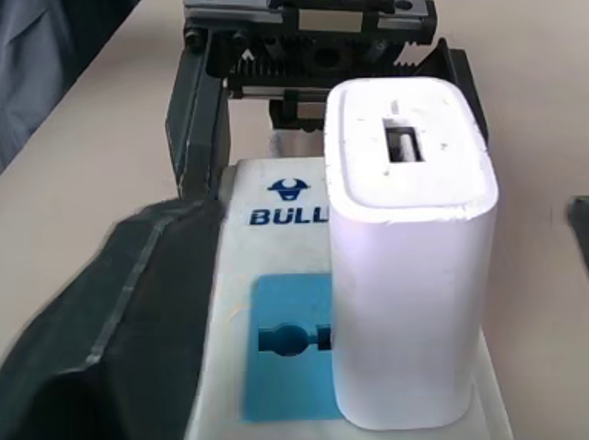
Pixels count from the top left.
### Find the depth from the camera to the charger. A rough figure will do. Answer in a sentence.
The depth is 90 millimeters.

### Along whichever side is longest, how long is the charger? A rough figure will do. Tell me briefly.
Around 60 millimeters long.

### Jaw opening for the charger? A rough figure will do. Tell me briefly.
Somewhere near 25 millimeters.

